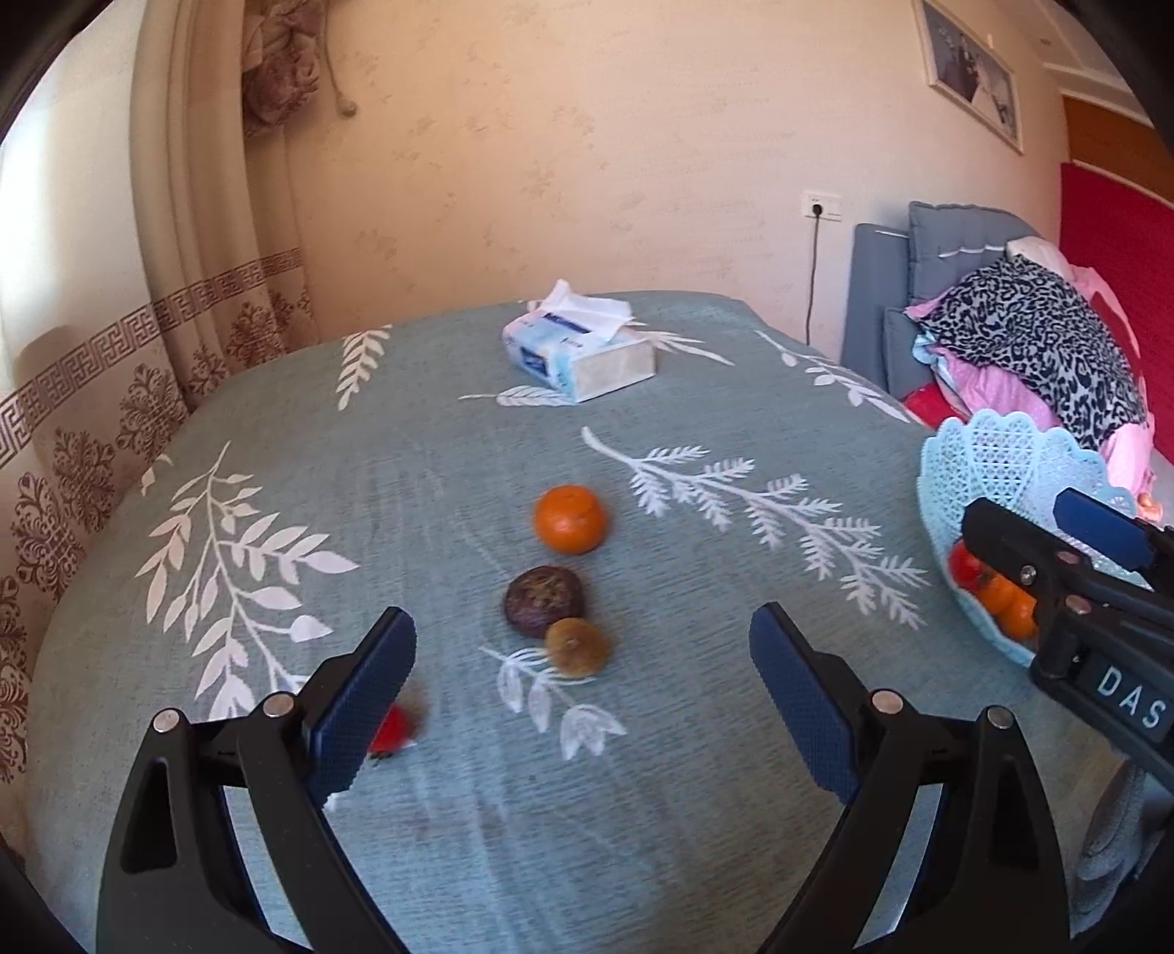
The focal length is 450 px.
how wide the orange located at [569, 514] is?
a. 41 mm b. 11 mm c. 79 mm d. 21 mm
a
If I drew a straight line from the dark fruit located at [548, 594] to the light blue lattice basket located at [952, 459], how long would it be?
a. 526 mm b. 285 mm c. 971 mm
b
